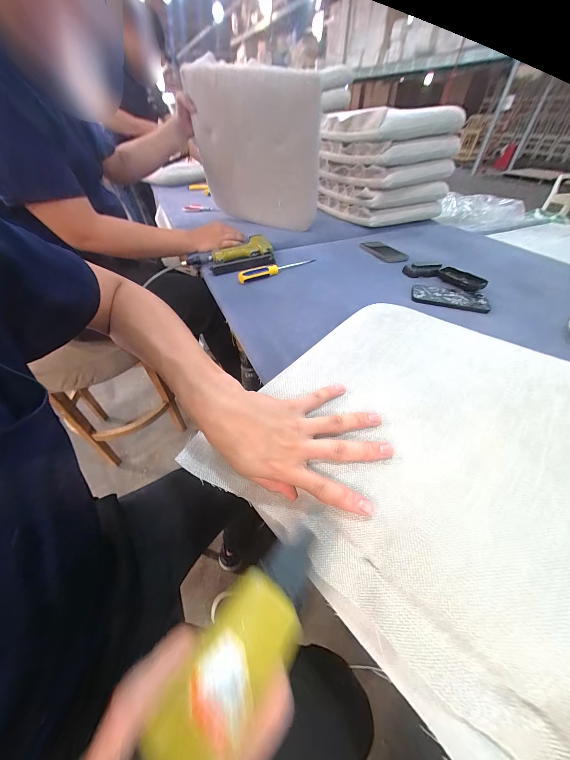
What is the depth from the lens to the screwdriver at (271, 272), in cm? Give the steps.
Opposite edges: (237, 278), (314, 261)
Actual span across the line of sight: about 21.6 cm
Span in the image = sqrt((314 - 237)^2 + (278 - 261)^2) = 79 px
Focal length: about 260 px
Depth = focal length * actual span / span in the image = 260 * 21.6 / 79 = 71.1 cm
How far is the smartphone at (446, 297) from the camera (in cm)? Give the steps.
Opposite edges: (410, 292), (490, 305)
Actual span across the line of sight: about 18.6 cm
Span in the image = sqrt((490 - 410)^2 + (305 - 292)^2) = 81 px
Depth = focal length * actual span / span in the image = 260 * 18.6 / 81 = 59.7 cm
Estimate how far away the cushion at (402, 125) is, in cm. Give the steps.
Opposite edges: (320, 125), (465, 122)
Actual span across the line of sight: about 49.0 cm
Span in the image = sqrt((465 - 320)^2 + (125 - 122)^2) = 145 px
Depth = focal length * actual span / span in the image = 260 * 49.0 / 145 = 87.9 cm
